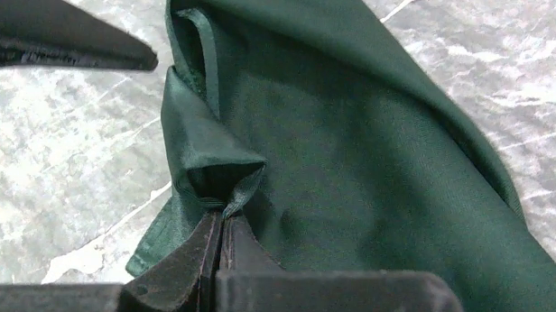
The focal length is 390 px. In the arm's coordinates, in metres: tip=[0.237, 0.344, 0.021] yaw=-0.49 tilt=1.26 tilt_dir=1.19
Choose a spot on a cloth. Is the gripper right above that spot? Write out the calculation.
Cloth: pixel (319, 139)
Where the gripper would land: (237, 225)
Offset right in the image: about 0.035 m
Offset up in the image: about 0.031 m
Image right, in the arm's axes = (cos(yaw), sin(yaw)) = (cos(-0.49), sin(-0.49)) = (0.882, -0.471)
Image up, in the arm's axes = (-sin(yaw), cos(yaw)) = (0.471, 0.882)
Move = offset right * image right + offset up * image up = 0.035 * (0.882, -0.471) + 0.031 * (0.471, 0.882) = (0.045, 0.011) m
Target = tip + move = (0.237, 0.344) + (0.045, 0.011) = (0.282, 0.355) m
Distance to move = sqrt(0.045^2 + 0.011^2) = 0.046 m
Lined up (within 0.02 m)? 0.046 >= 0.02, so no
